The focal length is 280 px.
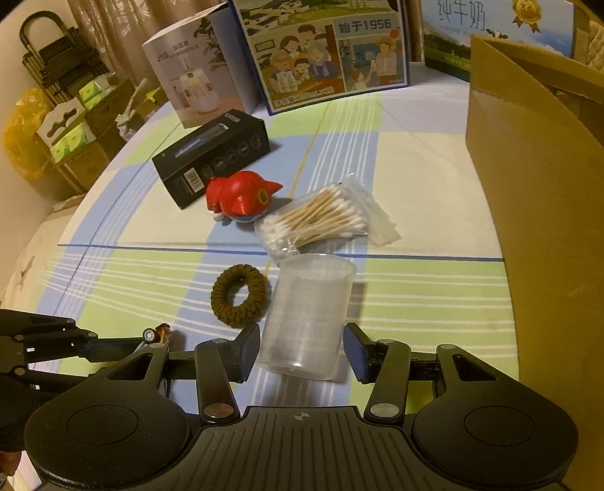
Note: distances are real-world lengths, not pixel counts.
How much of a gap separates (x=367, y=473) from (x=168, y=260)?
26.6 centimetres

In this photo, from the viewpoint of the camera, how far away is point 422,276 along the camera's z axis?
0.623 ft

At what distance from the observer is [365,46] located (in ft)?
0.99

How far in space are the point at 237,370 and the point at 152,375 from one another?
0.125 ft

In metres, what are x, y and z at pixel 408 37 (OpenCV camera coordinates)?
(0.154, -0.322, 0.290)

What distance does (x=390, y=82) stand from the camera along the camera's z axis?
1.148 feet

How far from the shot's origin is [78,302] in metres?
0.26

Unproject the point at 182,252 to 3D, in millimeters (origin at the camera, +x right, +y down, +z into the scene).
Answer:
(-117, -9, 261)

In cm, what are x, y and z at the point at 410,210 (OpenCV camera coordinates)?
(9.3, -4.4, 22.5)

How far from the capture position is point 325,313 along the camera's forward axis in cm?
13.9

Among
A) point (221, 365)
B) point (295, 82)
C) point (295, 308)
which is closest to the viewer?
point (221, 365)

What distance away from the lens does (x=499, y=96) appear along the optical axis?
14.1 cm

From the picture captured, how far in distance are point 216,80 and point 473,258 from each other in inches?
15.68

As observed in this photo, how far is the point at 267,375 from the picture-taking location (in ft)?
0.57

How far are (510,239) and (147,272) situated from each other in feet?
1.06

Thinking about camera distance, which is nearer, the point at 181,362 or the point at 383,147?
the point at 181,362

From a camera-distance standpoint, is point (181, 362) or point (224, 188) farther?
point (224, 188)

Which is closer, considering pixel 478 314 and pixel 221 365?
pixel 221 365

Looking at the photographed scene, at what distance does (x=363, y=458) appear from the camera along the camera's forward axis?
1.67 inches

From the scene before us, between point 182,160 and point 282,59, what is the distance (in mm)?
192

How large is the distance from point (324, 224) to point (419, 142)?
0.536ft

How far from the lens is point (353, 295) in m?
0.20

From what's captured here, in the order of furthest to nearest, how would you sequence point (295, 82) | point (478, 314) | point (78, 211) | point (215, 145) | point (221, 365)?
point (78, 211)
point (295, 82)
point (215, 145)
point (478, 314)
point (221, 365)
